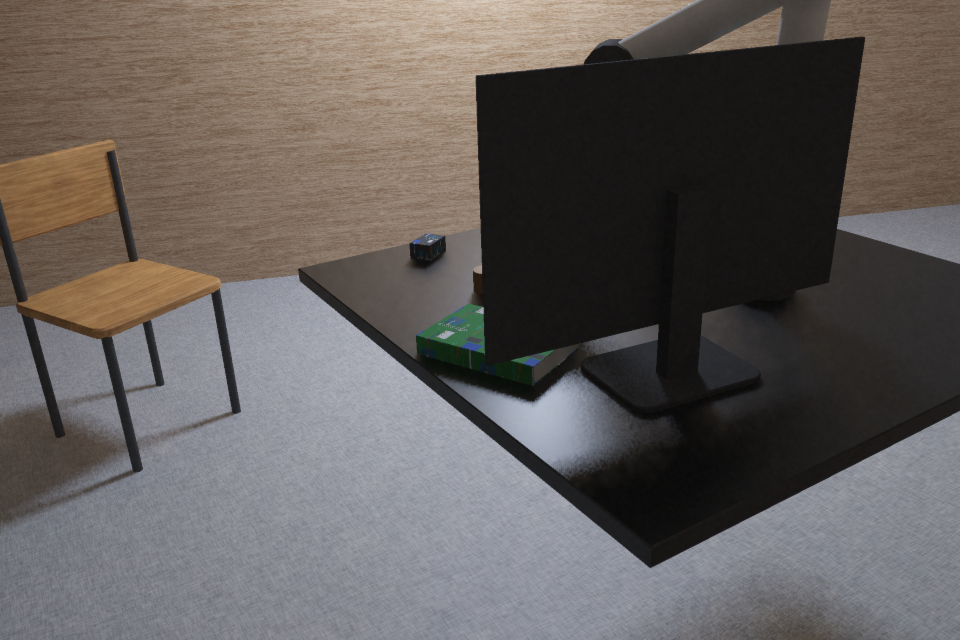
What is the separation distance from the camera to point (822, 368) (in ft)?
4.01

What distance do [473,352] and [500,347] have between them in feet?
0.56

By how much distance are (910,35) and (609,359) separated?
368.3 centimetres

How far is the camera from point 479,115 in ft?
3.11

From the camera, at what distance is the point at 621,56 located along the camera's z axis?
54.18 inches

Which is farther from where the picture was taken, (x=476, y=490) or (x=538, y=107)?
(x=476, y=490)

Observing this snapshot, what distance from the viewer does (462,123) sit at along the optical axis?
3.75m

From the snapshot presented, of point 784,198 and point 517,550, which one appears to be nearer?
point 784,198

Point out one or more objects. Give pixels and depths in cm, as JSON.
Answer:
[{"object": "monitor", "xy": [659, 204], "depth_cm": 110.3}]

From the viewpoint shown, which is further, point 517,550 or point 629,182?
point 517,550

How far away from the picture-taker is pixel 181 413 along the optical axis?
2733mm

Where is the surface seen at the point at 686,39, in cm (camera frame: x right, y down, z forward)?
(33.2, -45.1, 134.8)

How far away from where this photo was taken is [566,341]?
112.0 cm

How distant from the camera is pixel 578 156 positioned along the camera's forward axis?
1.02 meters

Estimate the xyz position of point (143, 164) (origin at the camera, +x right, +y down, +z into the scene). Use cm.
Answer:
(-141.5, -65.4, 352.2)

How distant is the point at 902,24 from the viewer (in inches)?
158.65

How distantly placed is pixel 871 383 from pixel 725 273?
25.4cm

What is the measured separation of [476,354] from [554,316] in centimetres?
18.8
